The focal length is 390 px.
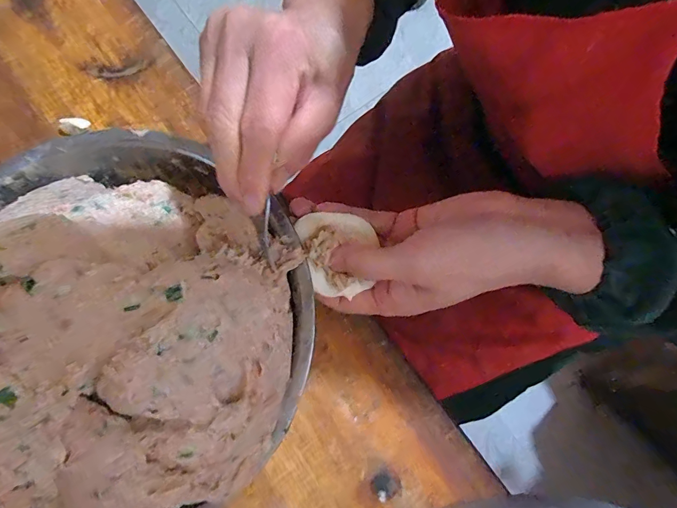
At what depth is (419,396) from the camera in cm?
30.5

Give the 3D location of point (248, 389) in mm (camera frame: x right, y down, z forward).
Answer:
(-46, 70, 200)

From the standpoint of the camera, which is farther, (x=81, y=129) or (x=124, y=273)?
(x=81, y=129)

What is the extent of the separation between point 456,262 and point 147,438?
0.185 m

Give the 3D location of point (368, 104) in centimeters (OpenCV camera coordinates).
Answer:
(2.2, -10.9, 28.3)

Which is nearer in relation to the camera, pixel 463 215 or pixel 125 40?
pixel 463 215

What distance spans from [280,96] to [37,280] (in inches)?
6.00

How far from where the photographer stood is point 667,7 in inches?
6.50

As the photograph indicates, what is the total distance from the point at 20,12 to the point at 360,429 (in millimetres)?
509

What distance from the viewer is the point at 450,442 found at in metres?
0.294

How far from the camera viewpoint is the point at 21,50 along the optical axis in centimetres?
37.9

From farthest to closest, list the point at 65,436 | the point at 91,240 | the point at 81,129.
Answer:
the point at 81,129 > the point at 91,240 > the point at 65,436

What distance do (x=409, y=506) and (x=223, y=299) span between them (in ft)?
0.707

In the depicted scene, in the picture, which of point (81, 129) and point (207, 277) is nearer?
point (207, 277)

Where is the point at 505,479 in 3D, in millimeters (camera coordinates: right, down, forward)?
(372, 502, 864)

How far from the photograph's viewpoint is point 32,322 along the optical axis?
19.3cm

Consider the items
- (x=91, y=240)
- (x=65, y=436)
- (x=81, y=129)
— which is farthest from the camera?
(x=81, y=129)

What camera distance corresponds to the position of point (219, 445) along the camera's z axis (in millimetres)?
193

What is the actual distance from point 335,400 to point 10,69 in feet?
1.435

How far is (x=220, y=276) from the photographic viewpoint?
0.710 ft

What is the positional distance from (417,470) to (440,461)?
0.019 meters

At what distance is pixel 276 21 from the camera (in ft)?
0.626

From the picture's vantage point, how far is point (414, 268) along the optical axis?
0.222m
